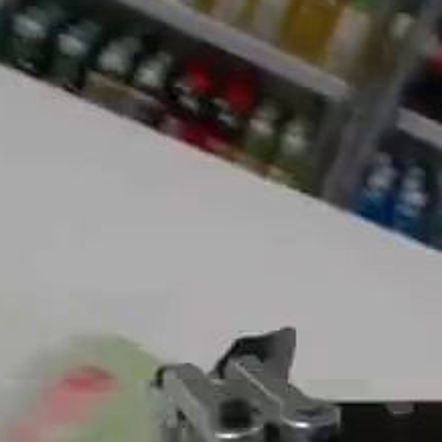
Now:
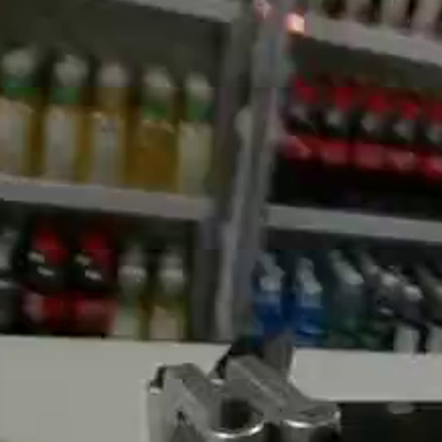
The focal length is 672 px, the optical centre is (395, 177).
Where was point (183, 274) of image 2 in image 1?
[304, 144]
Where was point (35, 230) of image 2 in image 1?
[188, 60]
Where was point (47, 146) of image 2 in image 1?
out of view
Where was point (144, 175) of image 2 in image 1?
[297, 41]
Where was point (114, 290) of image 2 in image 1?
[241, 138]
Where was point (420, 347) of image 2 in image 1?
out of view
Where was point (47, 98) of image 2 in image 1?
out of view
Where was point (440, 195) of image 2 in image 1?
out of view
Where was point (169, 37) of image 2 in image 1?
out of view
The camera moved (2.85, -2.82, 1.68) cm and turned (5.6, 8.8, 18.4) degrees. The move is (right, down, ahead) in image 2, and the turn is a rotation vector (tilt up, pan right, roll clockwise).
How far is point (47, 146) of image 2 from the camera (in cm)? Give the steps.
Match in image 1: out of view, so can't triangulate
Estimated depth ~ 111.7 cm
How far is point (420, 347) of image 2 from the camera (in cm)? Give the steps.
Match in image 1: out of view, so can't triangulate
Estimated depth ~ 145.3 cm
